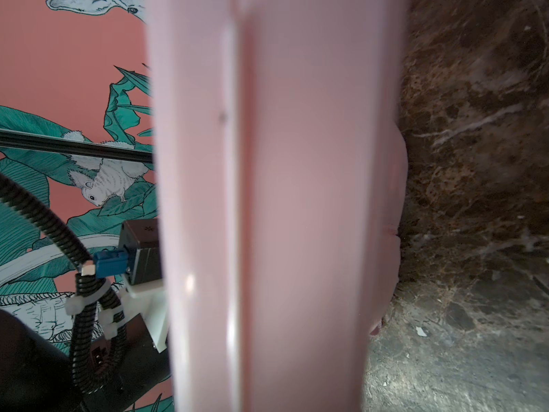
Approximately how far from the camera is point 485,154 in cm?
16.1

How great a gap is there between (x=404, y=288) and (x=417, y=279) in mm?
13

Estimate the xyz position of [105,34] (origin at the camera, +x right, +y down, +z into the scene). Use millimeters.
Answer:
(-342, -325, 461)

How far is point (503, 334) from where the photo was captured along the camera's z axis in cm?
15.0

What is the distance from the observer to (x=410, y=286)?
0.19 metres

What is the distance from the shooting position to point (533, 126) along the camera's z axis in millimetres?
145

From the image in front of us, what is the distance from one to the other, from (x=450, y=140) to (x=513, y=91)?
0.125 feet

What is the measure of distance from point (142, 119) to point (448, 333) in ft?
2.69

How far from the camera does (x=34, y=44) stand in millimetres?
455

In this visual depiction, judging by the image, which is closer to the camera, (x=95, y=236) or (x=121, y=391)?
(x=121, y=391)

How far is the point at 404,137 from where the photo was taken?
202mm

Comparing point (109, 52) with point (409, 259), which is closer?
point (409, 259)

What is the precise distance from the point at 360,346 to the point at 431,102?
178 millimetres

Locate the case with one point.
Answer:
[294,214]

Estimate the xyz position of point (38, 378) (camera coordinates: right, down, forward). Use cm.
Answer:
(-11.0, 7.5, 9.9)

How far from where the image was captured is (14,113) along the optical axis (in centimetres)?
59.9

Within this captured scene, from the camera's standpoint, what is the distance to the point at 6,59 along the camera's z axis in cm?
47.3

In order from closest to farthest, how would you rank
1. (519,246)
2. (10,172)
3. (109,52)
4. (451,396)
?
(519,246)
(451,396)
(109,52)
(10,172)
